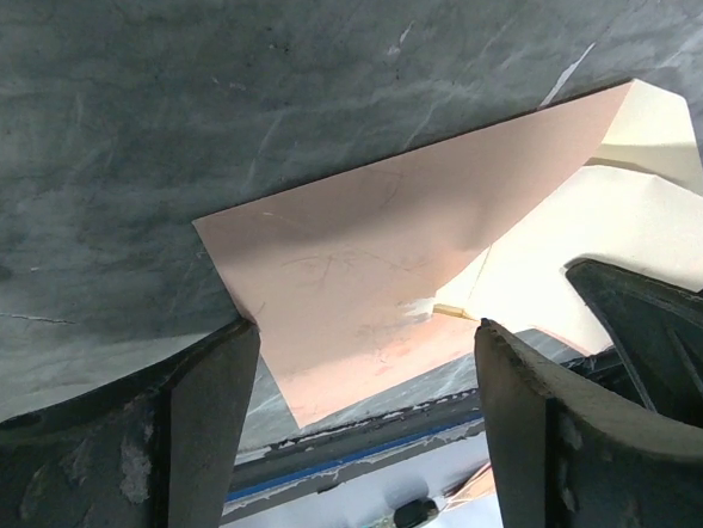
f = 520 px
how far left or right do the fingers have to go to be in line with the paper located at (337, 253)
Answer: Left by 6 millimeters
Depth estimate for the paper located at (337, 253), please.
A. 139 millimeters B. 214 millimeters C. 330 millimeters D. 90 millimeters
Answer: A
